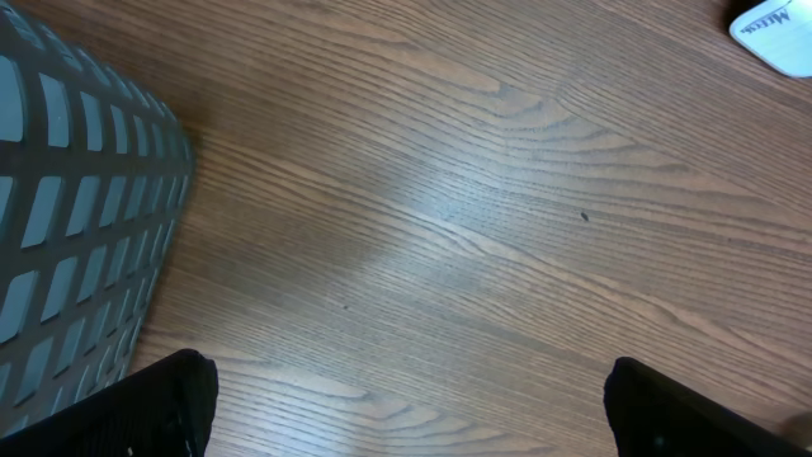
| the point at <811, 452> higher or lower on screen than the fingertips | lower |
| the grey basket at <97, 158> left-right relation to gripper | left |
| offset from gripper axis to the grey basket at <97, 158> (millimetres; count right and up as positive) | (-124, 26) |
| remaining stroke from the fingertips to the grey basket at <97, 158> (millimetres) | 88 |
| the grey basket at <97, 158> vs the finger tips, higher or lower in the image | higher |
